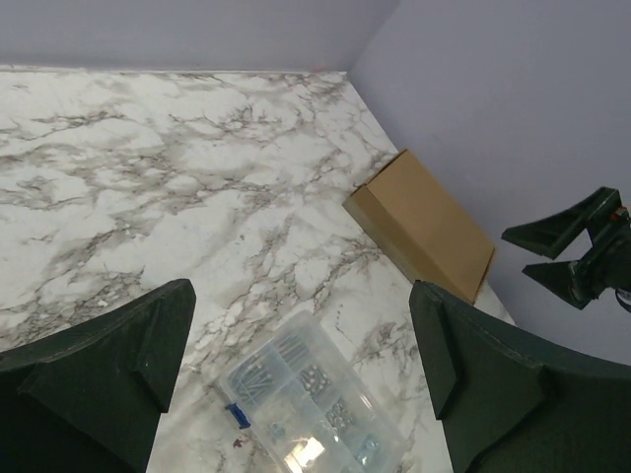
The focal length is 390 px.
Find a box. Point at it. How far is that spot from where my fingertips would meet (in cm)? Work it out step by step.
Where the fingertips would meet: pixel (301, 290), depth ≈ 14.9 cm
Box: pixel (421, 229), depth ≈ 63.4 cm
Forward = object depth − fingertip depth = 63.4 − 14.9 = 48.5 cm
Right of the fingertips ≈ 17.5 cm
Down from the fingertips ≈ -3.9 cm
Straight-line distance = √(forward² + right² + down²) = √(48.5² + 17.5² + (-3.9)²) = 51.7 cm
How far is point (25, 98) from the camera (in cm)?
44.1
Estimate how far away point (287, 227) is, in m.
0.564
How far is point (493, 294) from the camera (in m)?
0.780
